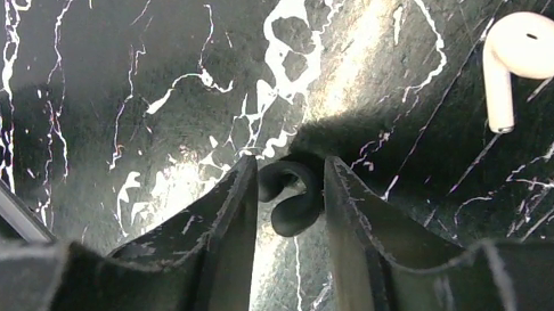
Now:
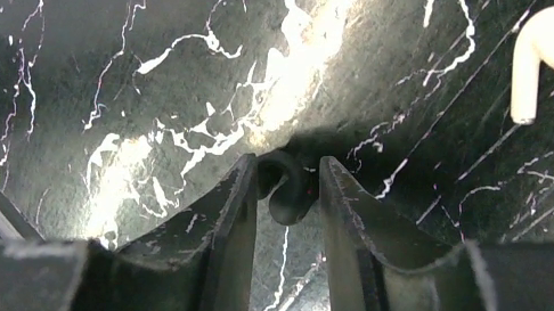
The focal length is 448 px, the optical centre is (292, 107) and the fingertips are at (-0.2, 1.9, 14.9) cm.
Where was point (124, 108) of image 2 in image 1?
[140, 147]
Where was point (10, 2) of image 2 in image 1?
[35, 60]
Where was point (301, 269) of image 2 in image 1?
[315, 288]
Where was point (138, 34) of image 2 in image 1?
[143, 78]
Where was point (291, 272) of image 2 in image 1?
[306, 292]
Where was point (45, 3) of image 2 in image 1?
[62, 58]
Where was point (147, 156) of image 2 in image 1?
[166, 190]
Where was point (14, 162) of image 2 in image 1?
[56, 204]
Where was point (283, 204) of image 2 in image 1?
[287, 220]
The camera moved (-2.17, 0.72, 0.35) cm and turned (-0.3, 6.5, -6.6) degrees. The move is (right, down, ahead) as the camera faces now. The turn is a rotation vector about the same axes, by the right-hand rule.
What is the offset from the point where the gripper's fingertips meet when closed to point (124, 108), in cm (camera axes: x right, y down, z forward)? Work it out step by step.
In image 1: (140, 147)
Lens distortion: small
Corrected for the turn = (140, 147) rotated by (0.3, -6.5, 6.6) degrees = (77, 125)
Disparity in x = 77 − 124 = -47 px
Pixels from centre = 77 − 292 = -215 px
Depth = (focal length × move right − pixels from centre × move ahead) ÷ disparity = (448 × (-2.17) − (-215) × 0.35) ÷ (-47) = (-972.16 − (-75.25)) ÷ (-47) = -896.91 ÷ (-47) = 19.1 cm
Right of the camera = (x − centre x) × depth ÷ focal length = (124 − 292) × 19.1 ÷ 448 = -7.2 cm
Down from the camera = (y − centre y) × depth ÷ focal length = (108 − 107) × 19.1 ÷ 448 = 0.0 cm
Offset = (right, down, depth) − fingertips = (-7.2, 0.0, 19.1) − (-0.2, 1.9, 14.9) = (-7.0, -1.9, 4.2) cm
Between the fingers? no
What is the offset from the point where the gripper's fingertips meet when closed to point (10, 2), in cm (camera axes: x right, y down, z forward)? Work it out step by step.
In image 1: (35, 60)
Lens distortion: small
Corrected for the turn = (35, 60) rotated by (0.3, -6.5, 6.6) degrees = (-30, 19)
Disparity in x = -30 − 10 = -40 px
Pixels from centre = -30 − 292 = -322 px
Depth = (focal length × move right − pixels from centre × move ahead) ÷ disparity = (448 × (-2.17) − (-322) × 0.35) ÷ (-40) = (-972.16 − (-112.7)) ÷ (-40) = -859.46 ÷ (-40) = 21.5 cm
Right of the camera ≈ -13.7 cm
Down from the camera ≈ -5.1 cm
Offset = (right, down, depth) − fingertips = (-13.7, -5.1, 21.5) − (-0.2, 1.9, 14.9) = (-13.5, -7.0, 6.6) cm
Between the fingers? no
